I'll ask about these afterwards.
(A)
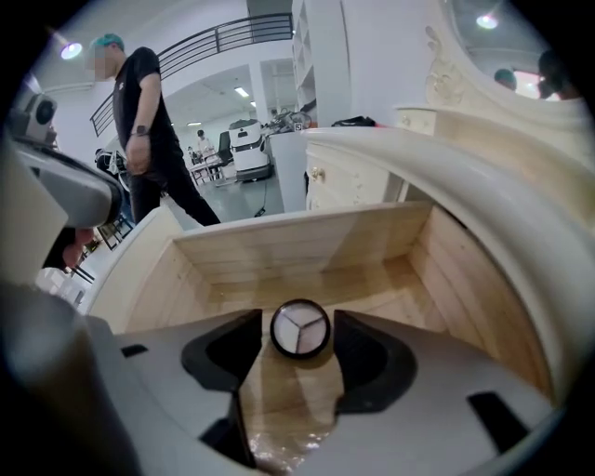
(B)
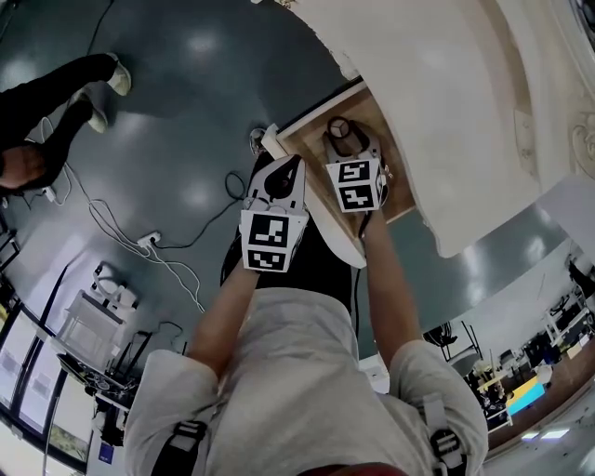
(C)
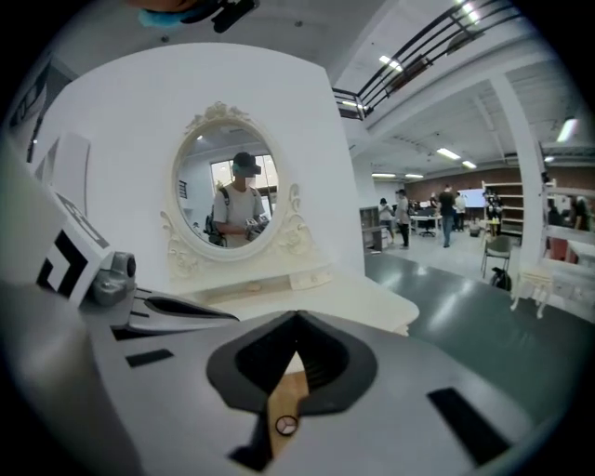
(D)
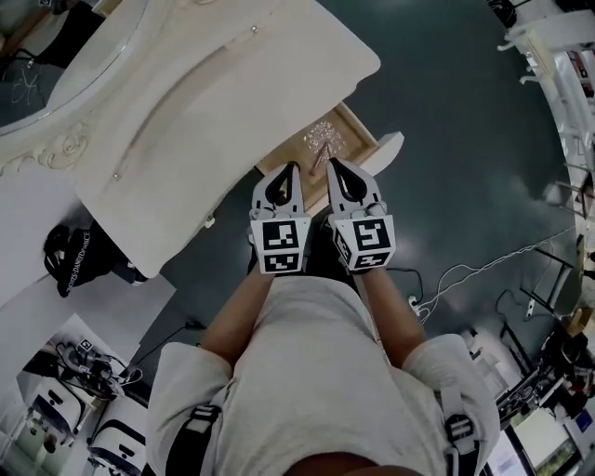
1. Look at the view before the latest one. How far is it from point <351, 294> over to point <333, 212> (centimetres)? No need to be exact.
Close to 39 centimeters.
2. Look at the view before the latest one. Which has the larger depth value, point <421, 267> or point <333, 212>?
point <421, 267>
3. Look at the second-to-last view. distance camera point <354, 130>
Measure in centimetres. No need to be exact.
Point <354, 130> sits about 203 centimeters away.
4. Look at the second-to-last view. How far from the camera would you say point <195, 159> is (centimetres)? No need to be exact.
49 centimeters from the camera.
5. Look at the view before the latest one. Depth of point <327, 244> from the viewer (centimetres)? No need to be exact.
About 66 centimeters.
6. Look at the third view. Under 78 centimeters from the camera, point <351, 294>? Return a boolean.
true
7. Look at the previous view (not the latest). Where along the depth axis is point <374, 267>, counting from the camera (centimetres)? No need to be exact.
Roughly 225 centimeters.
